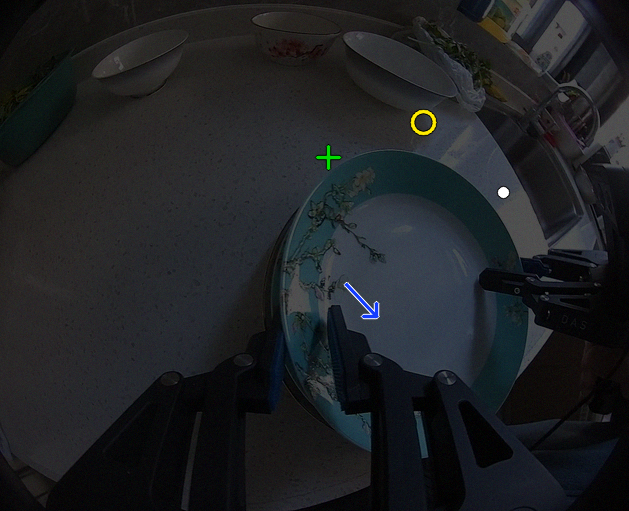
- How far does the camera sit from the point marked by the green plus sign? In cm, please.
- 22.0 centimetres
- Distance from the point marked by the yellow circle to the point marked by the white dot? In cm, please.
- 17.4 centimetres
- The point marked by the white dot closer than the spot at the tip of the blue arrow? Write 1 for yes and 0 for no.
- 0
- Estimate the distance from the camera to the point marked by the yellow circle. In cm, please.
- 29.1 centimetres
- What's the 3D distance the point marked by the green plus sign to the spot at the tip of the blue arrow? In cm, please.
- 15.4 centimetres
